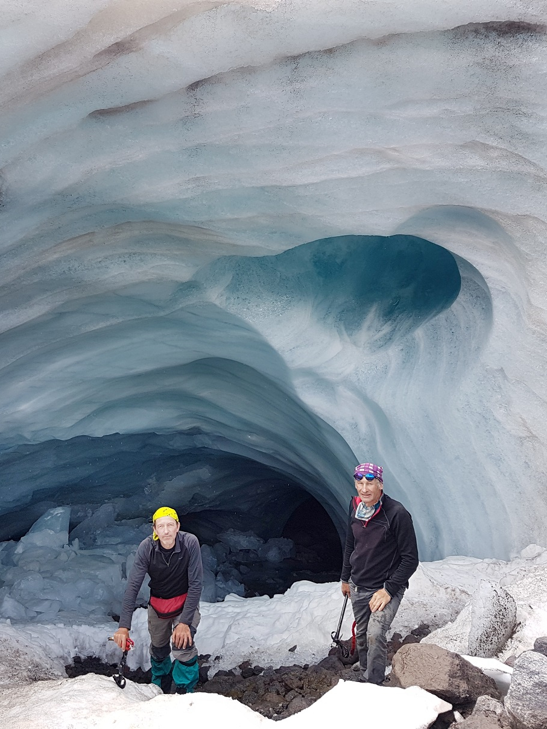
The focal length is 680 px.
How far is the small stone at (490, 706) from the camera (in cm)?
248.4
